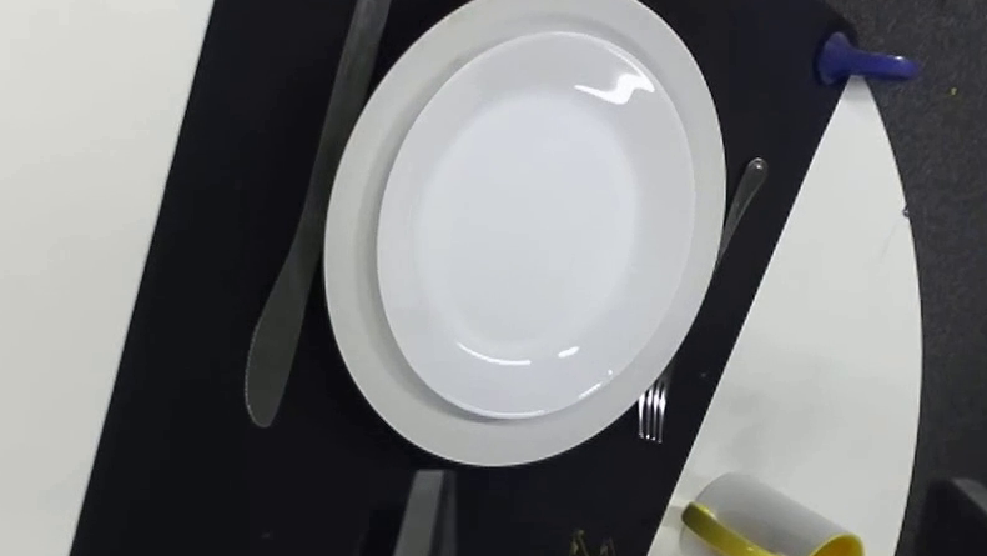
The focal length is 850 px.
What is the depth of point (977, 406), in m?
2.456
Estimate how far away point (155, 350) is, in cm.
36.5
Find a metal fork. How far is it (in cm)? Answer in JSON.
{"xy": [654, 401], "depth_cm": 54.3}
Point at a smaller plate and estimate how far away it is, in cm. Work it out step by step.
Position in the image: (537, 210)
Opposite edges: (480, 414), (593, 36)
Apparent span = √((593 - 480)² + (414 - 36)²) = 395 px
Actual span ≈ 18.9 cm
Depth = focal length × actual span / apparent span = 850 × 18.9 / 395 = 40.7 cm
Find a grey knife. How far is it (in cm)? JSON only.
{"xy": [276, 332], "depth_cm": 39.0}
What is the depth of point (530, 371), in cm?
45.6
